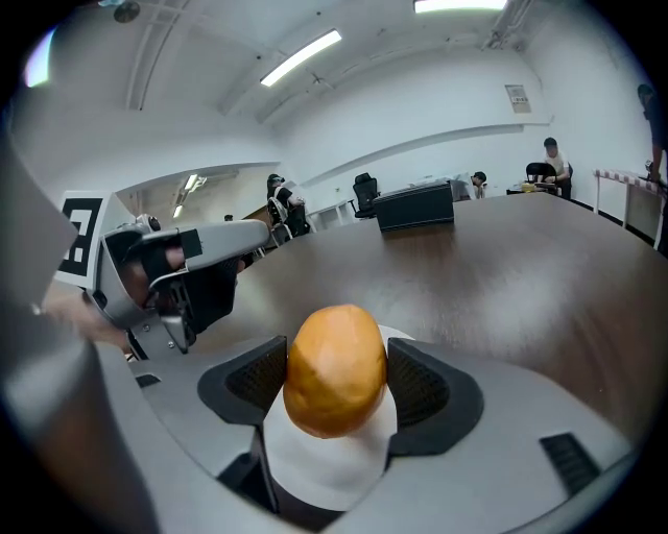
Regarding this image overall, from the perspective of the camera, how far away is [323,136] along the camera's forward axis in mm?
3009

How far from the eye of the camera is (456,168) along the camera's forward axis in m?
2.353

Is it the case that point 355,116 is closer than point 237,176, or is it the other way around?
point 355,116

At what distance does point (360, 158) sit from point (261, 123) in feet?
8.595

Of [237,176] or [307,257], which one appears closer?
[307,257]

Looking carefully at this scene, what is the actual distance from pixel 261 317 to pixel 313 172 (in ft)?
13.288

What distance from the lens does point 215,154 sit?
2091mm

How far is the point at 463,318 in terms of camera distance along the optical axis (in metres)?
0.136

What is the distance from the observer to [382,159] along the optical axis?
9.418 ft

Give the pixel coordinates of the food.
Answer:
(336, 360)

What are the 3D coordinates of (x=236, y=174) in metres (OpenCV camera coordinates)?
(-3.294, -2.970, 4.401)

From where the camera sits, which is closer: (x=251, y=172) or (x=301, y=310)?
(x=301, y=310)

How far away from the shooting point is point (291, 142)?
3330mm

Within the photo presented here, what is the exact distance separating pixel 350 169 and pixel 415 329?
12.450 ft

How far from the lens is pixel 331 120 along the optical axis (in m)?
2.754

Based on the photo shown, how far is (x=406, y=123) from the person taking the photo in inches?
89.90

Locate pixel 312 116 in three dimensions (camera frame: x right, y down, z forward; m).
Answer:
(-0.505, -3.353, 2.821)

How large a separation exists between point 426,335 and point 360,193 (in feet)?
11.508
